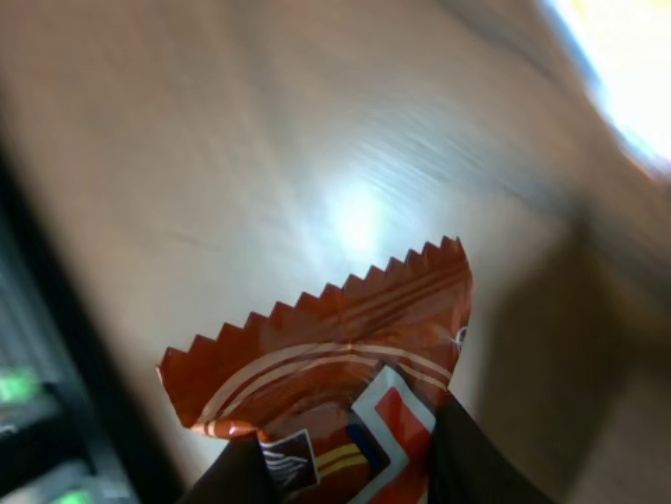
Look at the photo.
Depth-wise, the surface at <392, 305> or the surface at <429, 88>: which comes first?
Answer:
the surface at <392, 305>
Which is closer: the surface at <587, 286>, the surface at <350, 406>?
Answer:
the surface at <350, 406>
What's the distance from my viewpoint to the surface at <362, 94>?
Answer:
approx. 12.8 centimeters
The surface at <41, 221> and the surface at <306, 317>: which is further from the camera?
Answer:
the surface at <41, 221>
Can you measure the surface at <306, 317> to the surface at <41, 221>?
Answer:
approx. 19.9 centimeters
